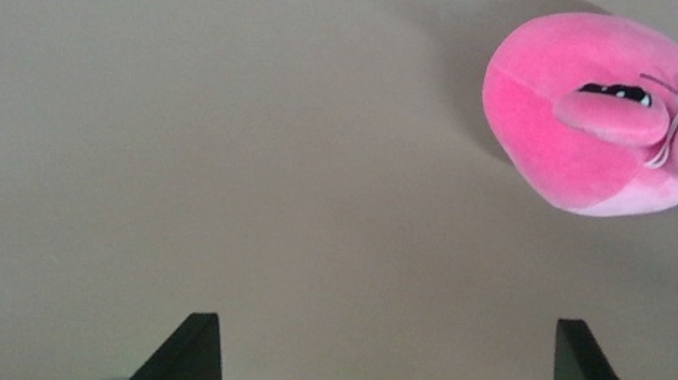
> What's the distance from my viewpoint to the pink toy?
around 30.9 centimeters
> Please state the horizontal and vertical adjustment that aligns the gripper's axis with the pink toy.
right by 10.9 centimeters, up by 6.1 centimeters
